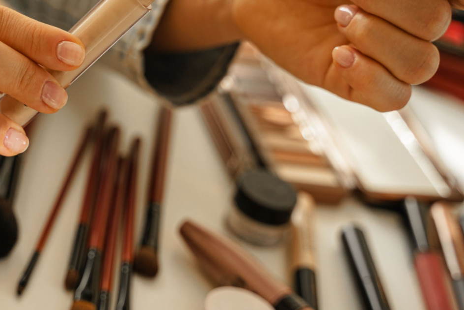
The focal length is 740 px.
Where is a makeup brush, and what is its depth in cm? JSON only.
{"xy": [96, 235], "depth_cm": 42.8}
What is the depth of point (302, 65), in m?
0.46
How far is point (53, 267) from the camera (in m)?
0.42
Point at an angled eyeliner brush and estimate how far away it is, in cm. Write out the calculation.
Location: (55, 208)
Edge pixels: (17, 294), (90, 126)
Size in the image = sqrt((90 - 17)^2 + (294 - 126)^2) = 183 px
True size ≈ 11.3 cm
Depth = focal length * true size / size in the image = 740 * 11.3 / 183 = 45.7 cm
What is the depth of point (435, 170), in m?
0.61
